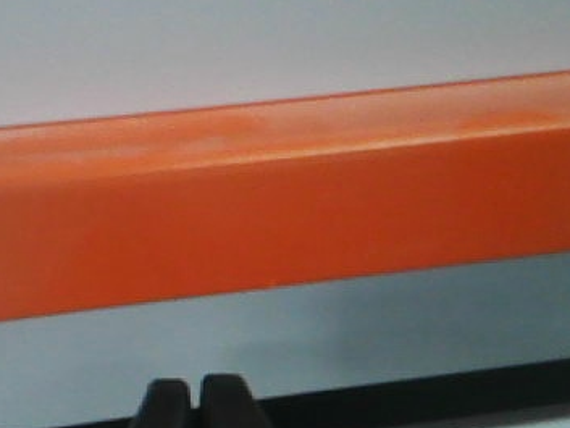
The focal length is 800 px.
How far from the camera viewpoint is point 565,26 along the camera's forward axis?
0.146m

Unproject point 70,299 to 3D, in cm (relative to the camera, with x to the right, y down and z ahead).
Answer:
(-3.2, 1.3, 11.6)

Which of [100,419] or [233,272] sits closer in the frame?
[233,272]

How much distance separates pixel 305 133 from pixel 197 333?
1.87 inches

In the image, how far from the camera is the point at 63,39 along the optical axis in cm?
12.3

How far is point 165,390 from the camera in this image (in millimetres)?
109

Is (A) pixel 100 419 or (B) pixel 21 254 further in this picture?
(A) pixel 100 419

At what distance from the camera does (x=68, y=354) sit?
0.146 metres

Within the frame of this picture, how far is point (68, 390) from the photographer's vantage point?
5.89 inches

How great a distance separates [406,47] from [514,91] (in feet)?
0.063

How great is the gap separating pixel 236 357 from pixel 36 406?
4.0cm

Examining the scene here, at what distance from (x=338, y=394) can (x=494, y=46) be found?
74mm

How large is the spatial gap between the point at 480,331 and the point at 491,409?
0.020 metres

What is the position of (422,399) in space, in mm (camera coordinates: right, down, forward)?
(28, 39, 171)

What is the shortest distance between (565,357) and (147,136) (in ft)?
0.343

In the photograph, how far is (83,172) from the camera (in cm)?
11.4

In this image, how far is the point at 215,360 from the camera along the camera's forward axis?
6.07 inches

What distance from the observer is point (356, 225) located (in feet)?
0.414

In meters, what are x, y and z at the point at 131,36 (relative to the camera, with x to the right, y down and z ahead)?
(-0.024, -0.028, 0.126)

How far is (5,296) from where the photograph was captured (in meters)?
0.114

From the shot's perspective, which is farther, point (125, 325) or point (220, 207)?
point (125, 325)
